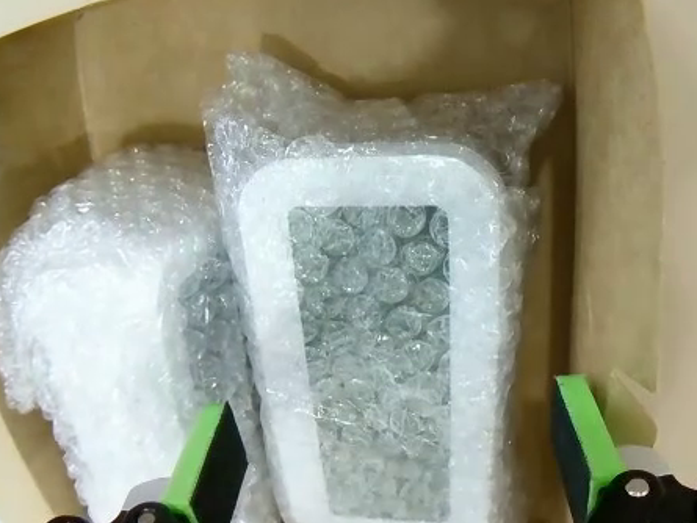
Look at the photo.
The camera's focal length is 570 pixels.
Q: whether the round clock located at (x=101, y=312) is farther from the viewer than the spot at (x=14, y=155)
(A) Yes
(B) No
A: B
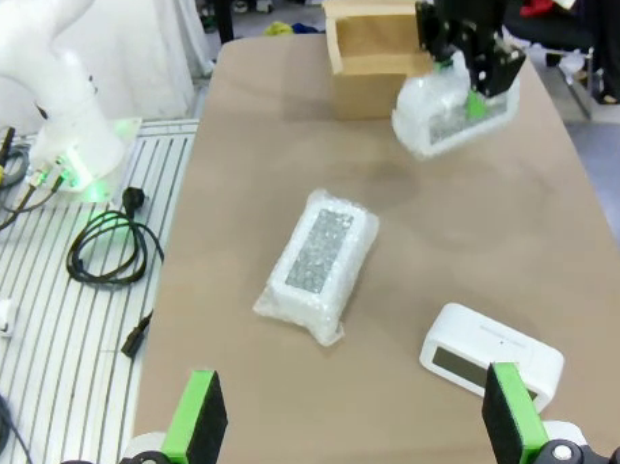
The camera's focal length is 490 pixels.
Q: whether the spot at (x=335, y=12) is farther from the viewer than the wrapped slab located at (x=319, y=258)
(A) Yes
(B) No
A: A
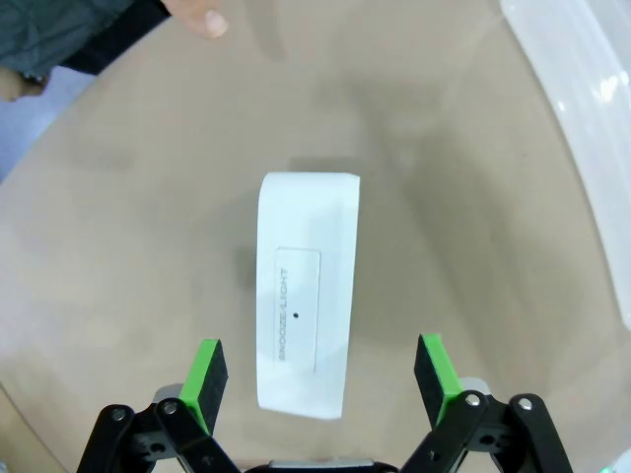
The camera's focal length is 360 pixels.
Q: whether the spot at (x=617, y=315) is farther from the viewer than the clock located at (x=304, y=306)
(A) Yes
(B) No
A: A
